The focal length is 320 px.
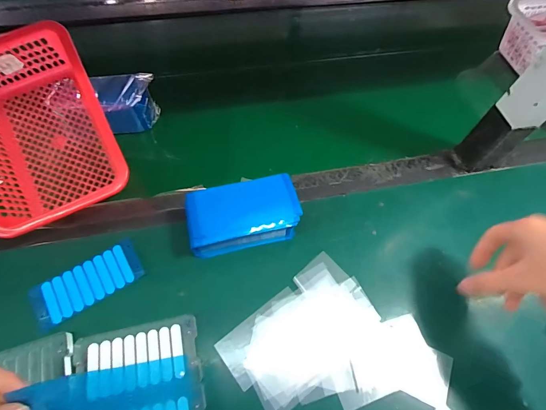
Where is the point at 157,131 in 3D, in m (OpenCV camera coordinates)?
(-0.176, -0.111, 0.483)

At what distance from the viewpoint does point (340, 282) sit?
378 mm

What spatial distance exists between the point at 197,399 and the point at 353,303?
0.19 meters

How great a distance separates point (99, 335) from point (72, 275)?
0.08 m

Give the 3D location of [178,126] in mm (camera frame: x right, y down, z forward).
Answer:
(-150, -125, 506)

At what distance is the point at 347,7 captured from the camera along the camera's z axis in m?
0.64

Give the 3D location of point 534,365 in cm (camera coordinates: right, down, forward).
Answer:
(27.8, 17.1, 34.6)

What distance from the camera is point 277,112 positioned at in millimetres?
597

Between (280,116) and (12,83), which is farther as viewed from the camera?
(280,116)

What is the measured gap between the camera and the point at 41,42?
1.229 feet

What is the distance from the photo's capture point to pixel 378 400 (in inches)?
12.81

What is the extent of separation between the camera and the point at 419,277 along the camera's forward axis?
388 millimetres

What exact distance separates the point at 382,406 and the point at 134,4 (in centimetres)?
74.1

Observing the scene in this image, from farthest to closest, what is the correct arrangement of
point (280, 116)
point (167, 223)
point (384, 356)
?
1. point (280, 116)
2. point (167, 223)
3. point (384, 356)

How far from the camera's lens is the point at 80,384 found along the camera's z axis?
303 millimetres

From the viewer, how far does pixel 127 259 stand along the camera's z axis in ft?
1.22

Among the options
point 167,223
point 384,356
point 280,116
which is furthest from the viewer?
point 280,116

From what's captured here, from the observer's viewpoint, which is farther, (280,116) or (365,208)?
(280,116)

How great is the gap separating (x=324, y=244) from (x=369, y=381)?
0.15 meters

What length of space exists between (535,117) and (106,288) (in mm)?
520

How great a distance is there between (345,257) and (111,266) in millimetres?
276

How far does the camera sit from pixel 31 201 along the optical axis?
1.251 feet

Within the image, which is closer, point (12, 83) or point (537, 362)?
point (537, 362)
